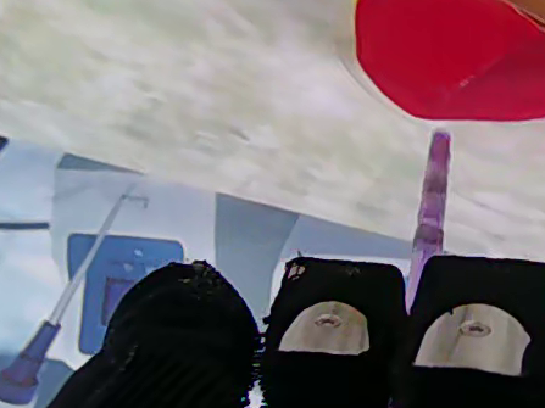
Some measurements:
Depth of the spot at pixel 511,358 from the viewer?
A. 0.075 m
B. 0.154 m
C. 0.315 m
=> A
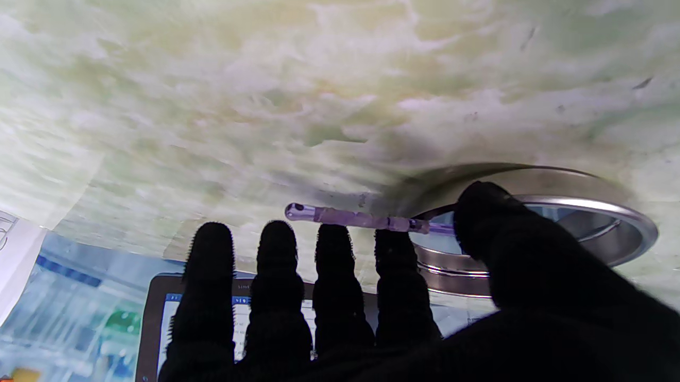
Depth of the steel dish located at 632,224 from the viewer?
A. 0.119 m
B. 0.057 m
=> A
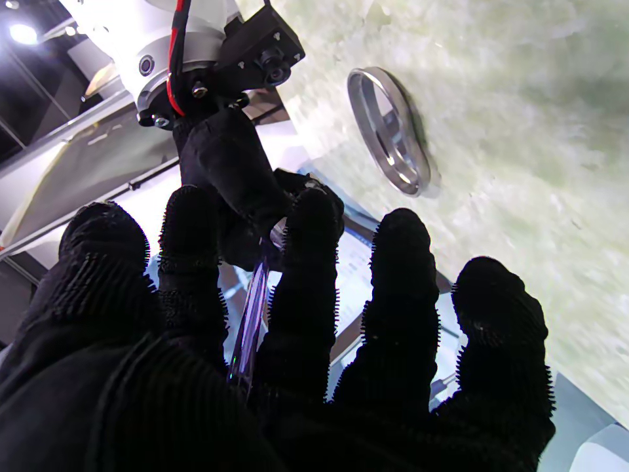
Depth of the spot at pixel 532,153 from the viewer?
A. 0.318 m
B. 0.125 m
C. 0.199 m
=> A
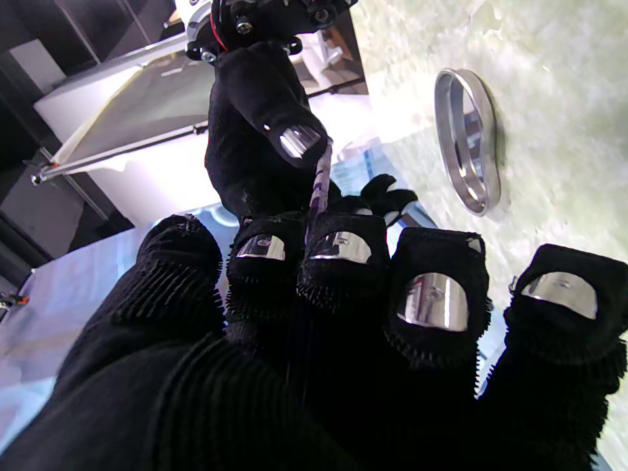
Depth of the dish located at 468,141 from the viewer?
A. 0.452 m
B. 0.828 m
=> A
